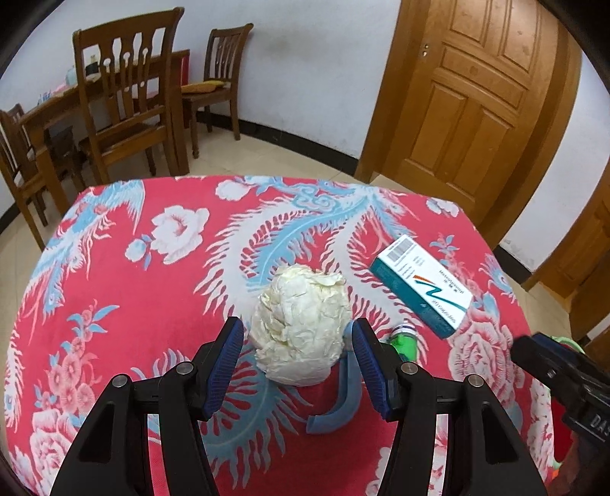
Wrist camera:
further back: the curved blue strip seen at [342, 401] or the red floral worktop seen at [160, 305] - the red floral worktop
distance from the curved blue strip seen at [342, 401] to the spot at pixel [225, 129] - 207.5 cm
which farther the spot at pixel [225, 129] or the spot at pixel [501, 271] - the spot at pixel [225, 129]
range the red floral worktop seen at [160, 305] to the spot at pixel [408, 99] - 150.8 cm
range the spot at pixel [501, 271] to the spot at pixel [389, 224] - 17.9 cm
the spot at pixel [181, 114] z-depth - 92.2 cm
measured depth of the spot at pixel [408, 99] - 103.2 cm
